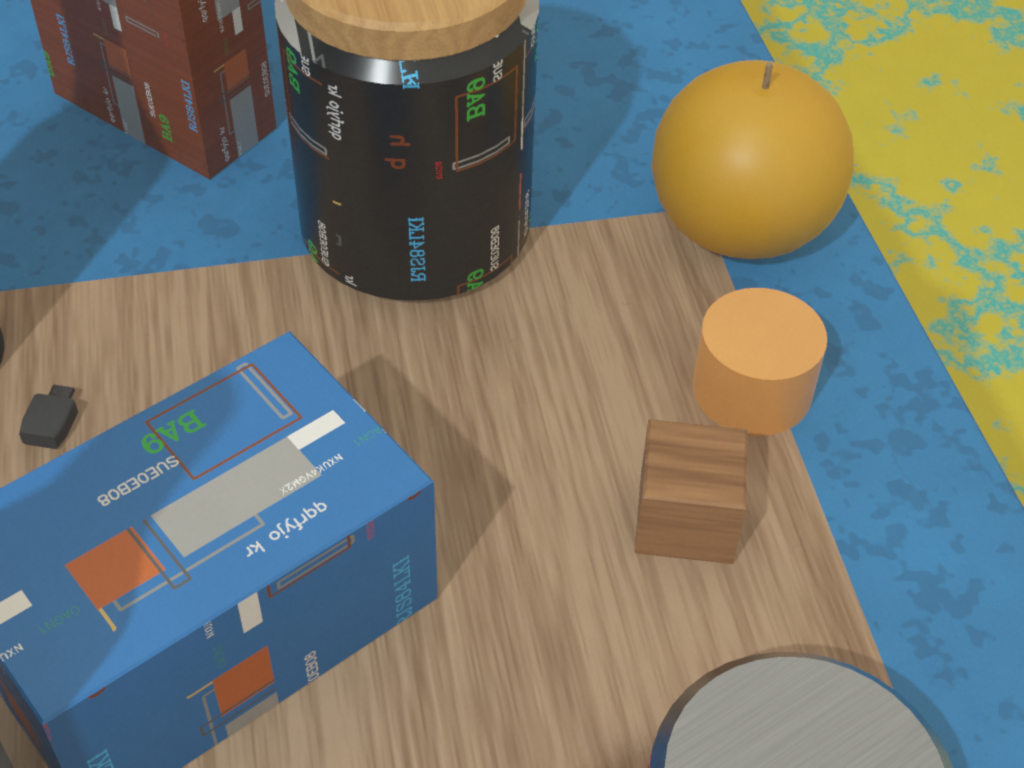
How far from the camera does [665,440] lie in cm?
49.2

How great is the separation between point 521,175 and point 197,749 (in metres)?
0.231

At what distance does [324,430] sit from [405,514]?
0.117 ft

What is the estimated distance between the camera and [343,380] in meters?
0.548

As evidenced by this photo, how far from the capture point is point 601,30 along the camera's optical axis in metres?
0.685

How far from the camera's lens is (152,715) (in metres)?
0.420

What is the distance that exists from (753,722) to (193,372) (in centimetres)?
24.1

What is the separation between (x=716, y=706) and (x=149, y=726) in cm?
15.8

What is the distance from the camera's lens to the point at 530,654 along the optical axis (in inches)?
18.77

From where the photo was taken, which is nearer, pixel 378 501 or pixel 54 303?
pixel 378 501

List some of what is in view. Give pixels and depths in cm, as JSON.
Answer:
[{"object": "cube", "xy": [692, 491], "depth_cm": 47.9}, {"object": "cylinder", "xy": [758, 360], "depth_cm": 51.8}]

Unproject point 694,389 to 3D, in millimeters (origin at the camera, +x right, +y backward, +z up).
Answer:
(65, -546, -2)

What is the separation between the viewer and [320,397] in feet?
1.509

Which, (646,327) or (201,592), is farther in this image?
(646,327)

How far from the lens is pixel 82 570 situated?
41.8 cm

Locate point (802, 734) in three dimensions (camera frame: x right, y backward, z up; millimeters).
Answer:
(80, -422, -97)

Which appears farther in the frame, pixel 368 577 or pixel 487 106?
pixel 487 106

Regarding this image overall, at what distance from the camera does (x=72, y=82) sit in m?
0.632
